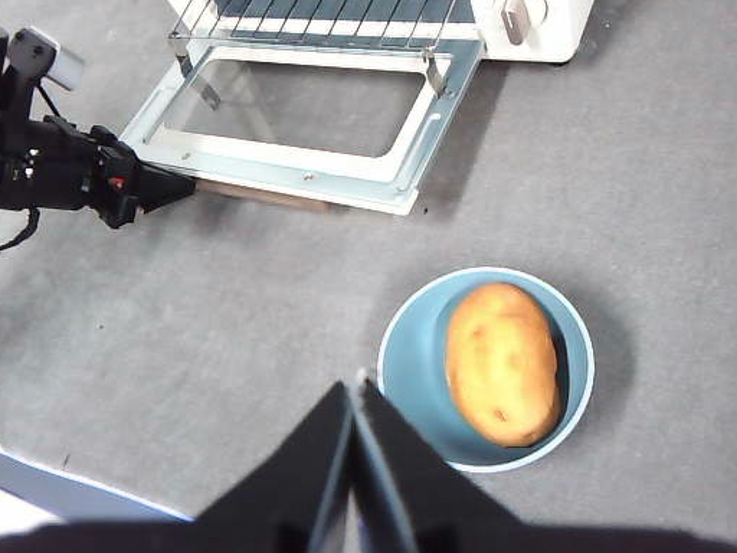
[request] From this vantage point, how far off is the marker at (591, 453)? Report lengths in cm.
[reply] Marker not visible.
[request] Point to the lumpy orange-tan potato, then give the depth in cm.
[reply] (504, 363), 35.9 cm
